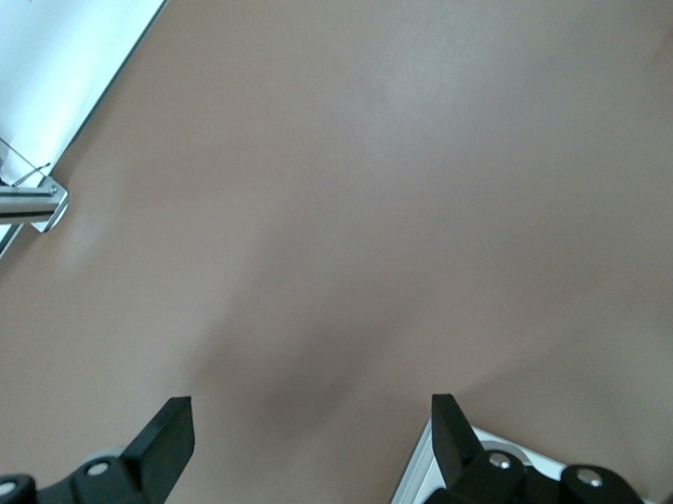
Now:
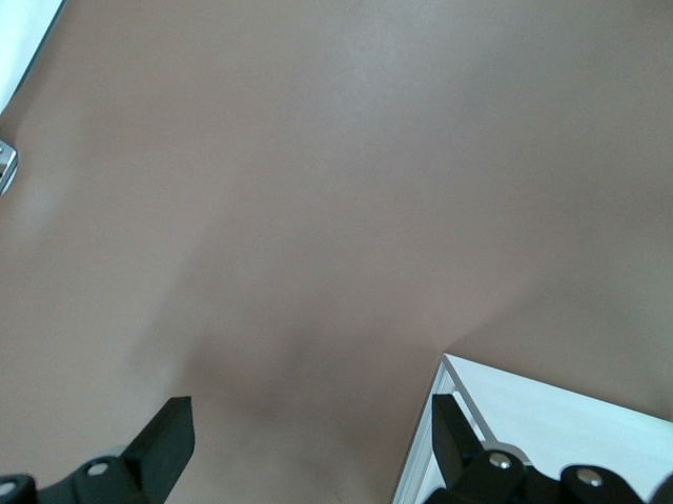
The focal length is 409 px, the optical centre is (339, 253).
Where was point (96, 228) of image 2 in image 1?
[130, 265]
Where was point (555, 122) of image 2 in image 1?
[556, 208]
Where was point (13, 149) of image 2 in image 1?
[65, 190]
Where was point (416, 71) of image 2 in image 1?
[430, 152]
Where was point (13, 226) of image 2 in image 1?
[58, 256]
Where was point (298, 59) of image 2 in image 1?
[322, 132]
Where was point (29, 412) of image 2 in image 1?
[57, 420]
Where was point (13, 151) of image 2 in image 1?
[65, 192]
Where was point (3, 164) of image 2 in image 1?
[55, 203]
